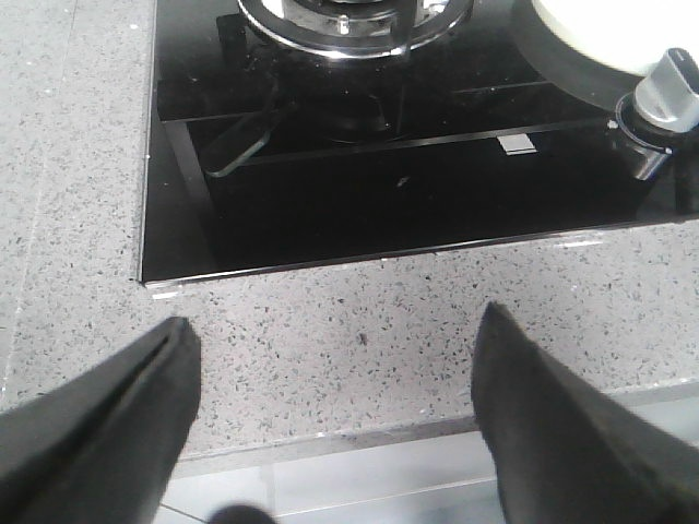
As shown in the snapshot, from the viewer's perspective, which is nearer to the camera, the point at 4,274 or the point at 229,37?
the point at 4,274

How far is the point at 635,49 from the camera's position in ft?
1.158

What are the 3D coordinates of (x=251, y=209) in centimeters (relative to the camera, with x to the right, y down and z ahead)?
(-5.5, -1.6, 30.0)

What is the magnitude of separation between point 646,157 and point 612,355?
0.131 m

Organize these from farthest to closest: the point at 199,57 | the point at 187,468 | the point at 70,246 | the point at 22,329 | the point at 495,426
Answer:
the point at 199,57 > the point at 70,246 > the point at 22,329 > the point at 187,468 > the point at 495,426

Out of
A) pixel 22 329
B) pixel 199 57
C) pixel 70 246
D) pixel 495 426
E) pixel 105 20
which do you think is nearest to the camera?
pixel 495 426

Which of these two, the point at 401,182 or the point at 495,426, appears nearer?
the point at 495,426

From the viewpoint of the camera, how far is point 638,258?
29.0 centimetres

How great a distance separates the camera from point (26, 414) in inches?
2.82

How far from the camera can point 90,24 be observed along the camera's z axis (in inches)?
15.34

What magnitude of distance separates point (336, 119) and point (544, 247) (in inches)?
5.75

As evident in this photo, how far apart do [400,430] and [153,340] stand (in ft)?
0.553

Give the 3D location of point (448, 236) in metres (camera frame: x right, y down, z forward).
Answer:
(0.053, -0.001, 0.292)

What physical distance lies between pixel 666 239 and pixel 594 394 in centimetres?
25.4

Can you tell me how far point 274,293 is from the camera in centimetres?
27.6

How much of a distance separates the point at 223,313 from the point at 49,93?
0.205m

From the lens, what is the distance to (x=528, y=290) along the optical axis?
27.9 cm

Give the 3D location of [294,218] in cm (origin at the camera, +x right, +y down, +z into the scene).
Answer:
(-3.1, -1.0, 29.7)

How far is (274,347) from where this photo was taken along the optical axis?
0.261m

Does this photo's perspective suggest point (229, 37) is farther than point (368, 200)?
Yes

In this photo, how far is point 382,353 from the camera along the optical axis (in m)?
0.260

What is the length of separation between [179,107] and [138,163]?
4.7 centimetres

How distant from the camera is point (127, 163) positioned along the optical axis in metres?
0.321
